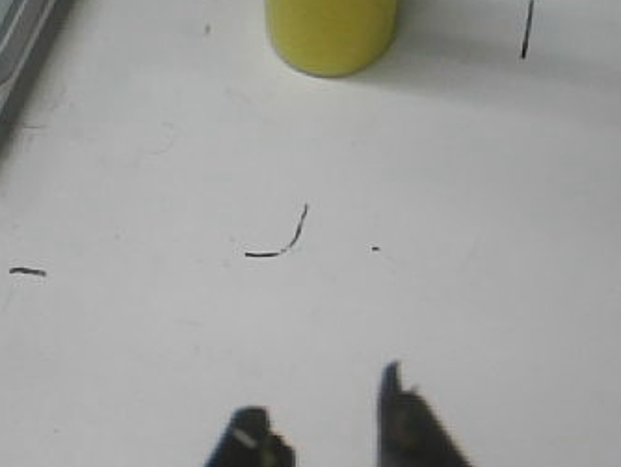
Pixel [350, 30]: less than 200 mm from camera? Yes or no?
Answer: no
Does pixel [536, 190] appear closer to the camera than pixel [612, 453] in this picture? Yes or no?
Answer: no
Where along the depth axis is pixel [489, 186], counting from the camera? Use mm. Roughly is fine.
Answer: 413 mm or so.
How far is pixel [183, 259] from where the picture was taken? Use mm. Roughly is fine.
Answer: Roughly 395 mm from the viewpoint.
